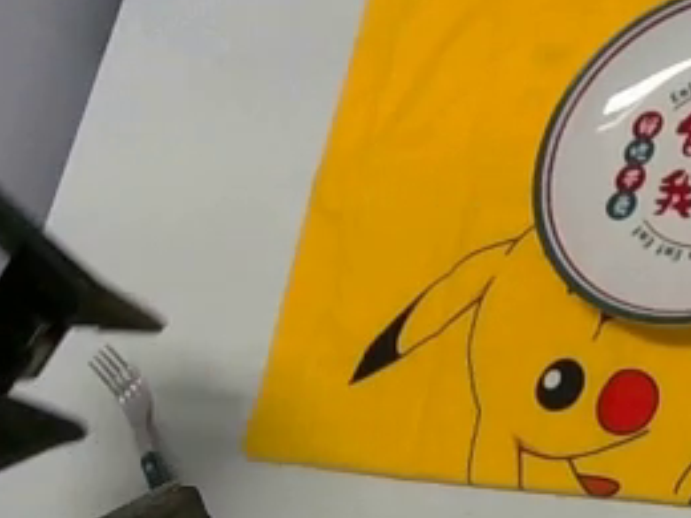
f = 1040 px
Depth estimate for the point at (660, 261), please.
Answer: ~53.6 cm.
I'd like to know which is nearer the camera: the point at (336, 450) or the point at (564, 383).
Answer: The point at (564, 383).
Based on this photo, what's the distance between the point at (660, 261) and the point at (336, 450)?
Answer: ~23.1 cm.
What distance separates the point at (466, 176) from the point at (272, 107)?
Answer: ~21.6 cm.
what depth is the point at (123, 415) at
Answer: ~78.8 cm.
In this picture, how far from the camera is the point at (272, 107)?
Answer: ~82.1 cm.
